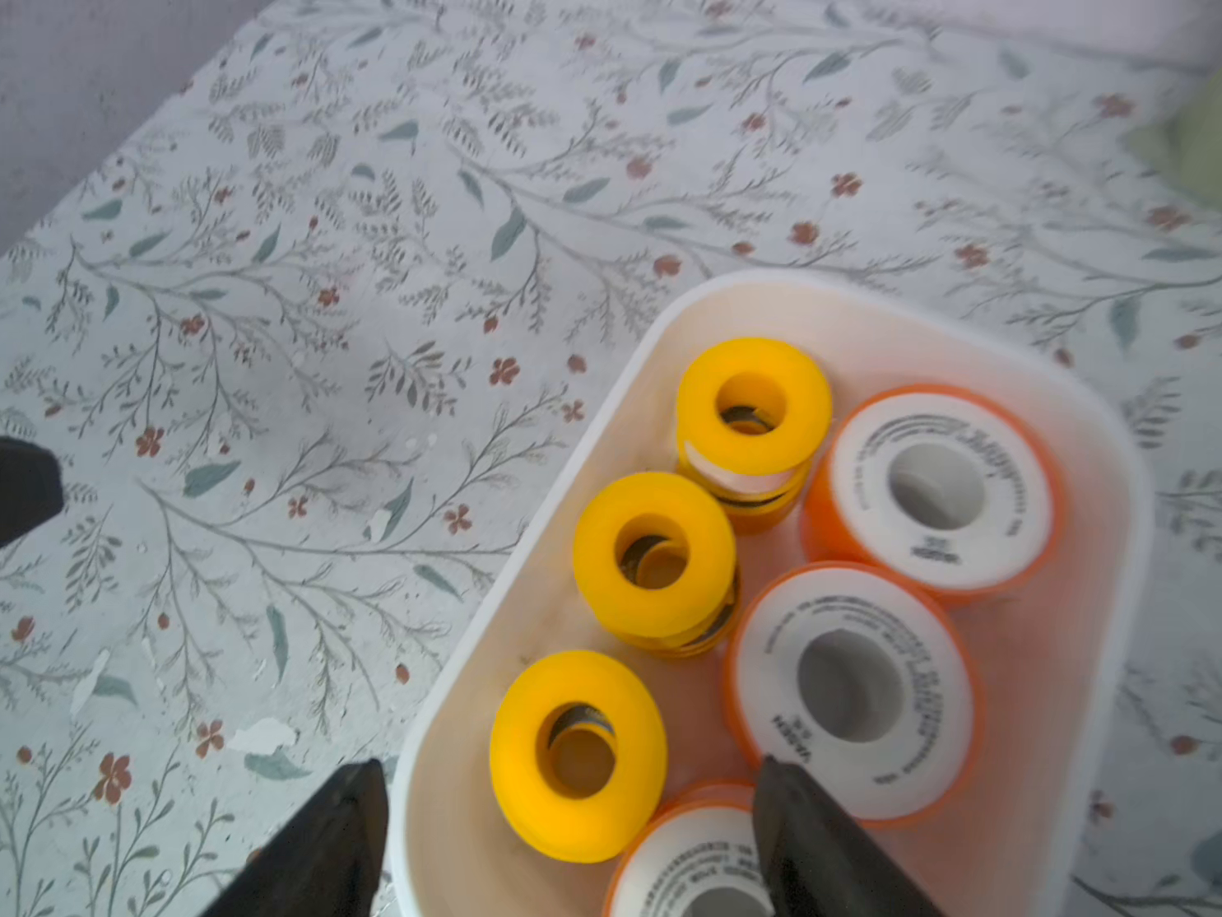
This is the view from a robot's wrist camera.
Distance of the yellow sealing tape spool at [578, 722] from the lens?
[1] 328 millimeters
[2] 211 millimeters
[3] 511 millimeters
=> 2
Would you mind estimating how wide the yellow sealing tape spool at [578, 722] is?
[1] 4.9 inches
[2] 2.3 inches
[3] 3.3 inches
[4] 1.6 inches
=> 2
